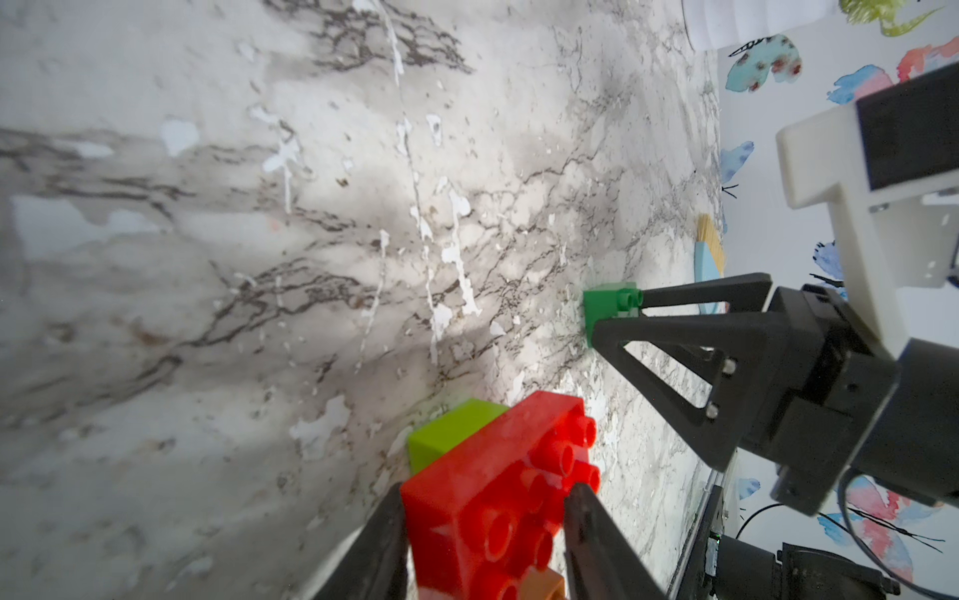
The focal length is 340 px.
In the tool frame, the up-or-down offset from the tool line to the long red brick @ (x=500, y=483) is 1.9 centimetres up.
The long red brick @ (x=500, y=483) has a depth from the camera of 7.7 centimetres.
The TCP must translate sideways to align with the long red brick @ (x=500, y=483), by 0.4 centimetres to the right.
